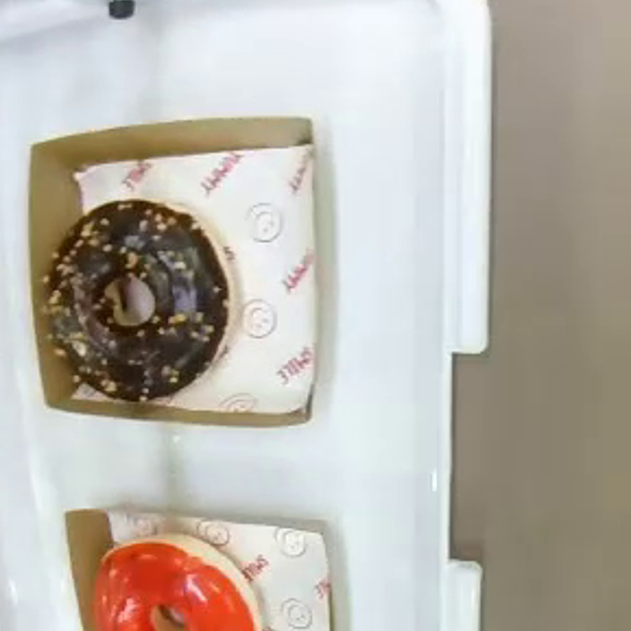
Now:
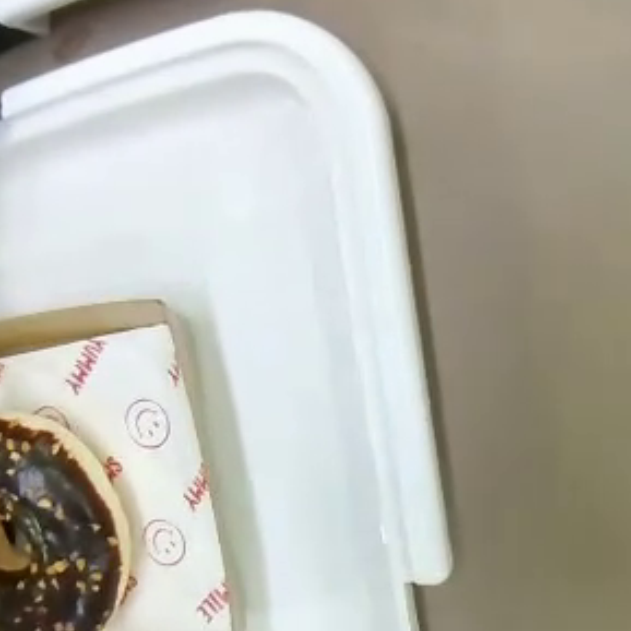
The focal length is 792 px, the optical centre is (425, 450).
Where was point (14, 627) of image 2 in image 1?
[126, 368]
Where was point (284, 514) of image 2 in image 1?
[364, 300]
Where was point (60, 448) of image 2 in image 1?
[197, 227]
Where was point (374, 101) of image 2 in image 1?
[484, 10]
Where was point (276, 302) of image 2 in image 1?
[385, 141]
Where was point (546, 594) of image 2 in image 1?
[551, 388]
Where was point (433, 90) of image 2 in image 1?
[520, 13]
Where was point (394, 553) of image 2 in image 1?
[446, 337]
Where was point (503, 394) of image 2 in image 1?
[539, 230]
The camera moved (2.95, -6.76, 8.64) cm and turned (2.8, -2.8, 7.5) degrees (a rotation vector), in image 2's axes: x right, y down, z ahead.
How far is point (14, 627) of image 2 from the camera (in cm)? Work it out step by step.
Match in image 1: (126, 368)
Lens distortion: too large to triangulate
Depth ≈ 26.1 cm
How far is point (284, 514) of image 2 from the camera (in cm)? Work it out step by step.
Match in image 1: (364, 300)
Lens distortion: small
With the camera's turn undone = (364, 300) rotated by (-2.8, 2.8, -7.5) degrees = (387, 347)
Shift in y = 347 - 514 = -167 px
Pixels from centre = 347 - 450 = -103 px
Depth = (focal length × move down - pixels from centre × move ahead) / shift = (792 × (-6.76) - (-103) × 8.64) / (-167) = (-5353.92 - (-889.92)) / (-167) = -4464 / (-167) = 26.7 cm
